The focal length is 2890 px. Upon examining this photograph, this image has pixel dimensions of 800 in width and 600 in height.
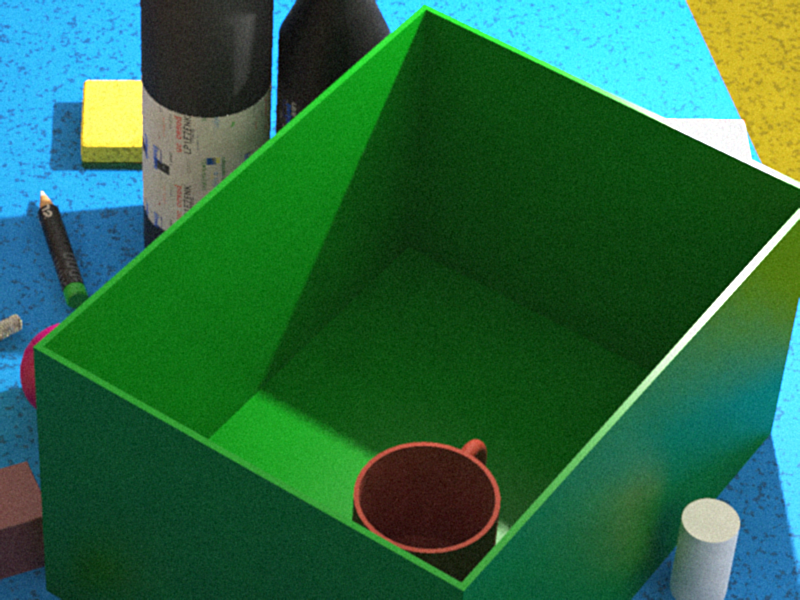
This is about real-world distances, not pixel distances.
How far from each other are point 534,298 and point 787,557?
10.53 inches

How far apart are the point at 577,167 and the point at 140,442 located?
40.1 centimetres

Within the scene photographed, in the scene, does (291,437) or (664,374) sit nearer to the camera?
(664,374)

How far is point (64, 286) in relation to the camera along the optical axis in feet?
6.556

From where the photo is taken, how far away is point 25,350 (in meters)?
1.905

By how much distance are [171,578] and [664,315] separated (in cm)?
41.1

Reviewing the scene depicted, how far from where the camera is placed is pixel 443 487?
1825 millimetres

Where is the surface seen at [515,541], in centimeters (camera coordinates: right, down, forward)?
(6.4, 13.3, 159.2)

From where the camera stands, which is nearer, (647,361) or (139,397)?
(139,397)

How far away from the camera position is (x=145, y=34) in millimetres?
1897

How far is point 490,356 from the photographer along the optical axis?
1.984 m

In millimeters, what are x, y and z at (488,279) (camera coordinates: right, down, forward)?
(62, -14, 2026)

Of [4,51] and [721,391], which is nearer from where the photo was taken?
[721,391]

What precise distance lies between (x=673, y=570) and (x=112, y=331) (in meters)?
0.393

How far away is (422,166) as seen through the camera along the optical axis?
199.8cm

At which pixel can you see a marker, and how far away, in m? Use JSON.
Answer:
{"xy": [61, 253], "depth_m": 2.017}

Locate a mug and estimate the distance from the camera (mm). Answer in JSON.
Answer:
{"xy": [431, 503], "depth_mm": 1838}

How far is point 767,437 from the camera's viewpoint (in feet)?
6.390

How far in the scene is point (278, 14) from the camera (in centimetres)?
224.0
